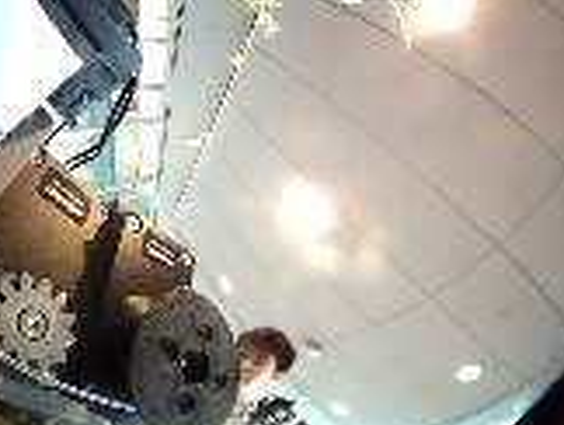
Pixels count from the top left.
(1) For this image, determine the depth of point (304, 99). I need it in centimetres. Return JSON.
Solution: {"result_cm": 169.6}
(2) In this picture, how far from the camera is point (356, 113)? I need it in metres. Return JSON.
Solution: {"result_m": 1.537}
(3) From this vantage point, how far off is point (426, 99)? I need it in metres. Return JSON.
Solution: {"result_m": 1.279}
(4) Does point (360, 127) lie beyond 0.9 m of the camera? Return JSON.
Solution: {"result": true}
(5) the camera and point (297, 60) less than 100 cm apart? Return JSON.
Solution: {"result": false}
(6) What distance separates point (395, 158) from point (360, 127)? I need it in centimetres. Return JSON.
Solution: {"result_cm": 27.2}
